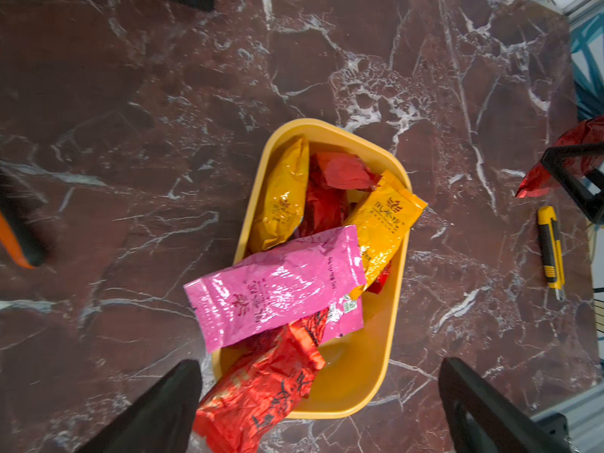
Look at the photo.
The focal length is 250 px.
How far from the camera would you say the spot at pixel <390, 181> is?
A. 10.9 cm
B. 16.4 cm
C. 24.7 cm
C
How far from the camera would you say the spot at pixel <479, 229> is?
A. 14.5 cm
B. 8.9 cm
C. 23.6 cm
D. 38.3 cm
D
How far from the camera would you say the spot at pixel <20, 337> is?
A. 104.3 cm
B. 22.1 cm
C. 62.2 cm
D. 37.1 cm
B
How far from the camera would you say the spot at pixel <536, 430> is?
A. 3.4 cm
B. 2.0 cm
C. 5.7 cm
C
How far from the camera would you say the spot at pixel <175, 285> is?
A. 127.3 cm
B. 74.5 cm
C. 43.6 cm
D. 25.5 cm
D
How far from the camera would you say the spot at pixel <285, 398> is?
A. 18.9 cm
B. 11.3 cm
A
